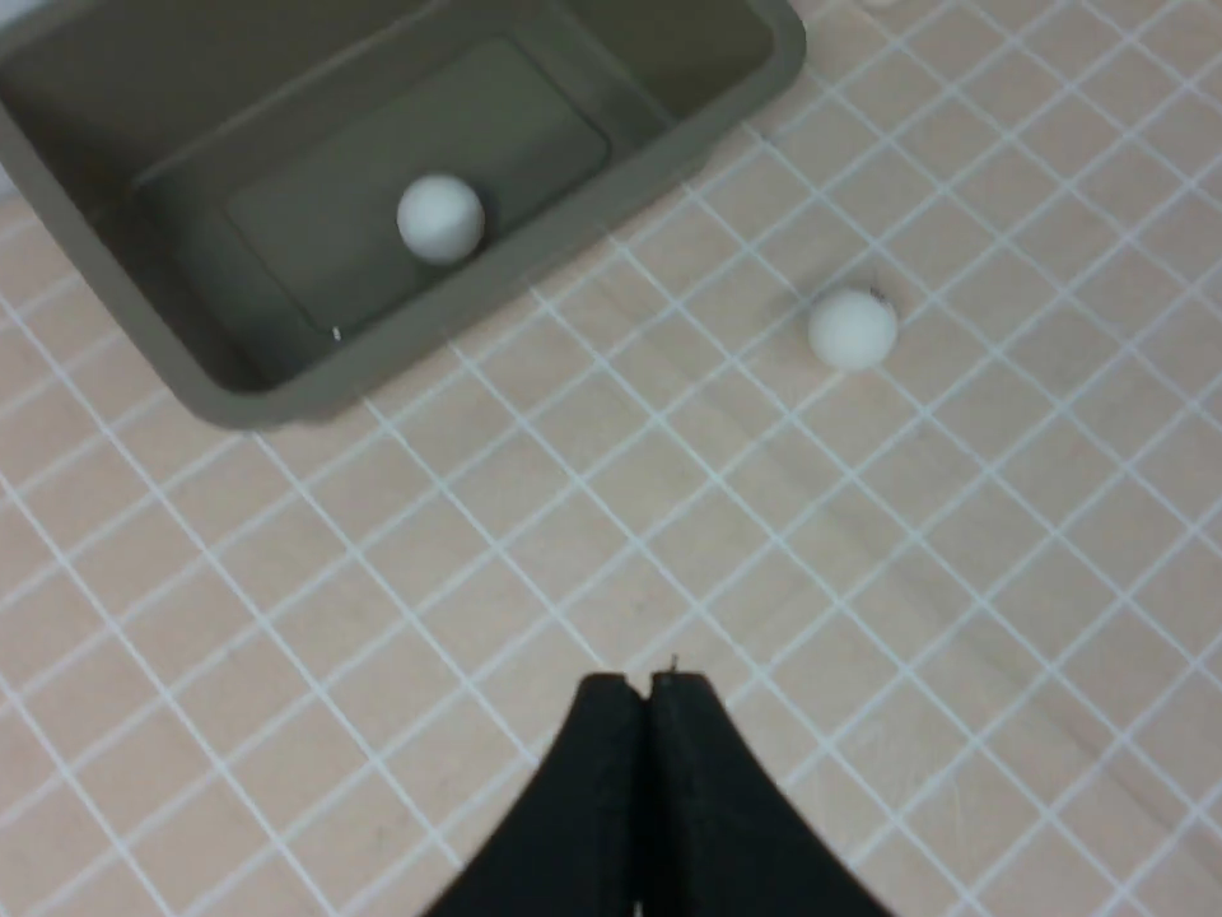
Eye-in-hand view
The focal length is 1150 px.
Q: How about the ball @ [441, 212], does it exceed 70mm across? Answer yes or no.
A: no
